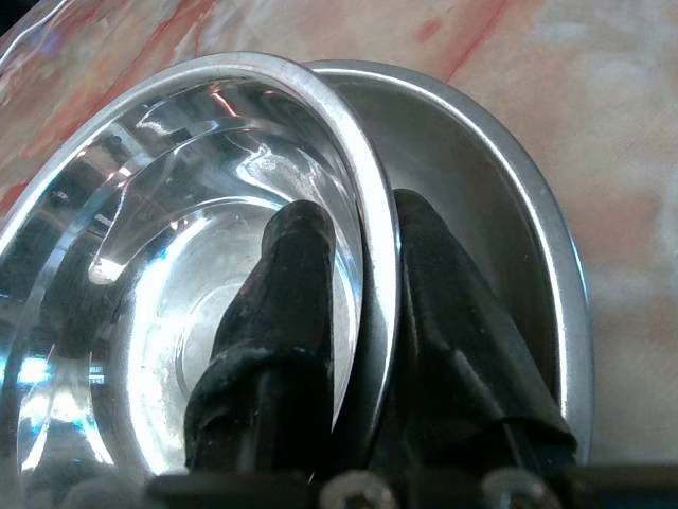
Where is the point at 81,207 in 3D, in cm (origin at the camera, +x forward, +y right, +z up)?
(14.4, -8.8, 1.5)

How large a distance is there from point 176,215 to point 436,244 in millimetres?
110

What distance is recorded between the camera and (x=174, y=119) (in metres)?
0.131

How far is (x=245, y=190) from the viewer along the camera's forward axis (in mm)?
141

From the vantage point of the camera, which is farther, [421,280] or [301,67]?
[301,67]

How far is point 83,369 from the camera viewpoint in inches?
5.60

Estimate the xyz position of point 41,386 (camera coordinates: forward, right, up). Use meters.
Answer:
(0.135, -0.095, -0.044)

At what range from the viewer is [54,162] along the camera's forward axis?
0.138 meters

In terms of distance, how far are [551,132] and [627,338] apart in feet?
0.202

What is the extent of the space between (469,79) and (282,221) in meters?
0.104

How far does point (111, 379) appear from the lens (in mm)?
144

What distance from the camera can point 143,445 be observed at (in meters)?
0.133

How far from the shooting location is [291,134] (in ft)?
0.390

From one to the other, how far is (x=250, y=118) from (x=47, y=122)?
0.329 meters

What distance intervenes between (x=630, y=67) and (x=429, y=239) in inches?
3.94

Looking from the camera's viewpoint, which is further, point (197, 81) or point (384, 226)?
point (197, 81)

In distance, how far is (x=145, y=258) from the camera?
0.503 feet

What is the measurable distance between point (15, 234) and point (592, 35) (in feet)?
0.640

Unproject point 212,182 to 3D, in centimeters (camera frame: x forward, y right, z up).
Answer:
(14.4, -4.3, 2.3)

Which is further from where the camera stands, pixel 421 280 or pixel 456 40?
pixel 456 40

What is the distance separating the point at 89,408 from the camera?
0.138 metres

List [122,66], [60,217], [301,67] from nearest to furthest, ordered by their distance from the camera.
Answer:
[301,67] < [60,217] < [122,66]

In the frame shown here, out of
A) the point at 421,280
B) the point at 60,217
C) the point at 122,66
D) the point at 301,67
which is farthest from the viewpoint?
the point at 122,66
